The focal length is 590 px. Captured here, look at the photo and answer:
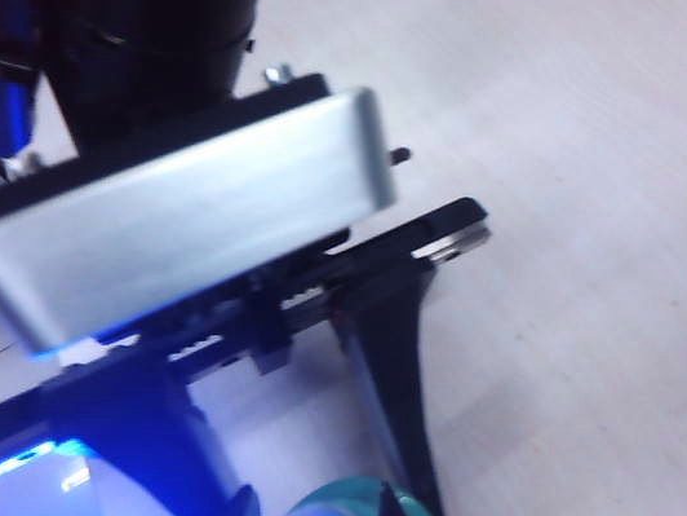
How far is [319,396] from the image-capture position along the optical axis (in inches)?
9.45

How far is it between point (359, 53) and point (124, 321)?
27.4 cm

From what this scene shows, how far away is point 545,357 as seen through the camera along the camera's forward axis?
226mm

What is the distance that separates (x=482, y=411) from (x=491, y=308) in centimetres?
4.3

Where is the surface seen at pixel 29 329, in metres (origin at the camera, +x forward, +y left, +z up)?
(0.086, 0.044, -0.010)

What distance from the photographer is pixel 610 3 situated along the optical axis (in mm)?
306

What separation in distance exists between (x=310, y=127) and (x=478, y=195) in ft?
0.617

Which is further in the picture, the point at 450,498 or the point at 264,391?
the point at 264,391

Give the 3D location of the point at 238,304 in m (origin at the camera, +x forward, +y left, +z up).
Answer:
(0.171, 0.030, -0.013)

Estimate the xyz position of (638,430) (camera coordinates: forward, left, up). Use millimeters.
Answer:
(206, -106, -62)

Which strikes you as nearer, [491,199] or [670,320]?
[670,320]

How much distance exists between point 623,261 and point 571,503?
9.9cm

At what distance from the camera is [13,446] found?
6.22 inches

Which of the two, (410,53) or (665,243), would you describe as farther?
(410,53)

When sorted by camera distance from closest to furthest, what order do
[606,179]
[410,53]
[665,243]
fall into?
1. [665,243]
2. [606,179]
3. [410,53]

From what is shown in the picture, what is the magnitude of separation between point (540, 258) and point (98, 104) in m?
0.176

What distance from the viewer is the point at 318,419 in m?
0.236

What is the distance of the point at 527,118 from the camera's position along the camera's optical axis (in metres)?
0.283

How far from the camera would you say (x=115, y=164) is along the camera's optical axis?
0.286 feet

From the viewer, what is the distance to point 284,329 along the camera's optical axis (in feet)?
0.581

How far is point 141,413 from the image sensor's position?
152 millimetres

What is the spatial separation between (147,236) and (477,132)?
22.7 centimetres

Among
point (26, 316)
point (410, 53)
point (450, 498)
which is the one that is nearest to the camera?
point (26, 316)
